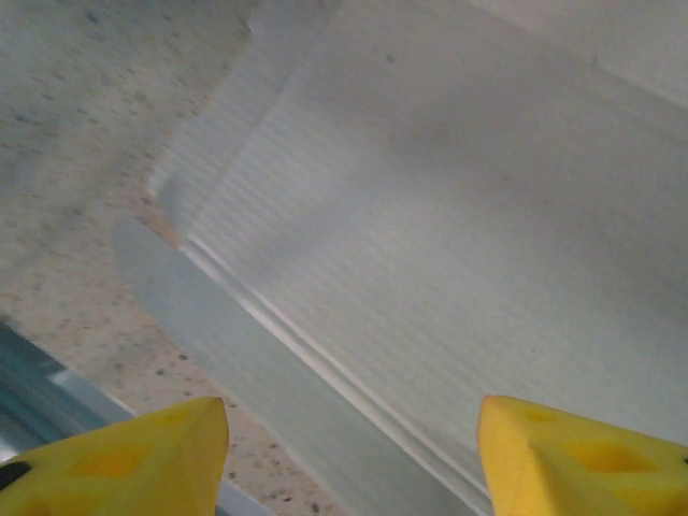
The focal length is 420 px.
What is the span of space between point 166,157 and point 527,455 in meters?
0.16

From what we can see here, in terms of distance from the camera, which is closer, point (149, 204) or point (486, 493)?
point (486, 493)

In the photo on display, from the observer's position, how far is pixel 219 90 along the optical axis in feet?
0.54

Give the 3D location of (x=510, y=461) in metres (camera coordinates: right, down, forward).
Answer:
(0.030, 0.037, 0.077)

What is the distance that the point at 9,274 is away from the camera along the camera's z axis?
19.2cm

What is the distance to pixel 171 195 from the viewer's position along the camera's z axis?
0.552 feet

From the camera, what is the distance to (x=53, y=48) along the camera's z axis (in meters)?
0.19

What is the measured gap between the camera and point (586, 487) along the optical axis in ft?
0.18

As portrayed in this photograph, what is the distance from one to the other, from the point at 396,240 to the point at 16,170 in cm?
18.3

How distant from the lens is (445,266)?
0.444ft

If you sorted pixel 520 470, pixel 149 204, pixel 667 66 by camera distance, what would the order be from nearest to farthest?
pixel 520 470 < pixel 667 66 < pixel 149 204

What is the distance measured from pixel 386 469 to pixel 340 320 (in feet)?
0.17

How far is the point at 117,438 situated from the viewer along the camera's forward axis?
7.1cm

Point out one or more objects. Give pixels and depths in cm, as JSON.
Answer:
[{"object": "whitish panel", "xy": [430, 215], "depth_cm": 13.8}]

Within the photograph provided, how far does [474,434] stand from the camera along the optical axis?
12.9 cm

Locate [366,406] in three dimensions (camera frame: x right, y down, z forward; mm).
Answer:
(7, 48, 140)

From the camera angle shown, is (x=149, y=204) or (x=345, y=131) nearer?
(x=345, y=131)

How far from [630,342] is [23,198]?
9.74 inches
